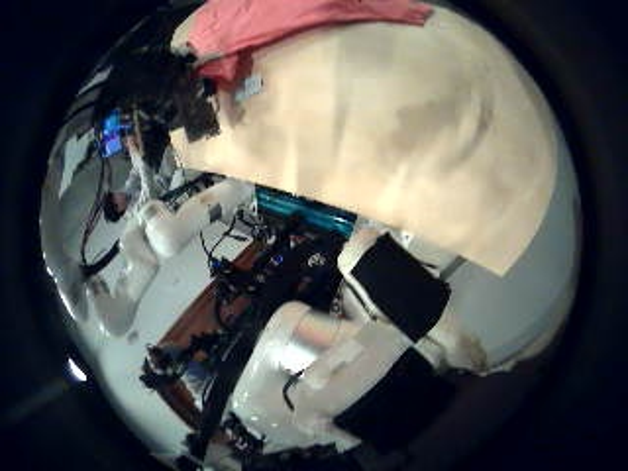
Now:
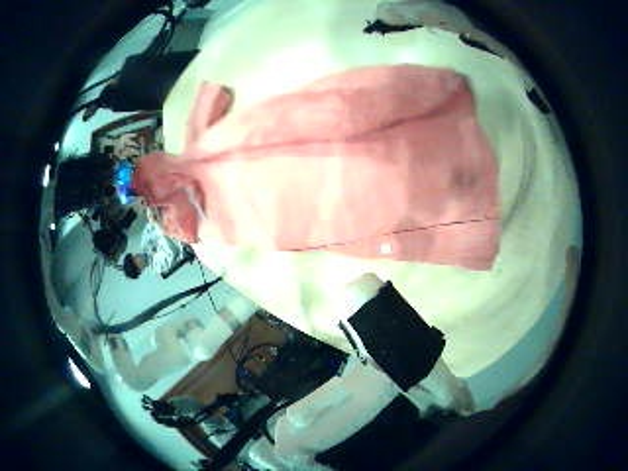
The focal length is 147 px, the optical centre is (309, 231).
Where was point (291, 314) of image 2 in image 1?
[290, 162]
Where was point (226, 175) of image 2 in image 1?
out of view
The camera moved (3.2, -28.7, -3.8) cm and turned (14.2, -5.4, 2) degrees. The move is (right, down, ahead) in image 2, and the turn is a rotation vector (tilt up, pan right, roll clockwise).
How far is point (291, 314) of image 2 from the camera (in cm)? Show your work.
Same point in image 1: (290, 162)
Lens distortion: too large to triangulate
Depth ≈ 35.5 cm
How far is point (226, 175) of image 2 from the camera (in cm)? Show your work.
Same point in image 1: out of view, so can't triangulate
Depth ≈ 19.0 cm
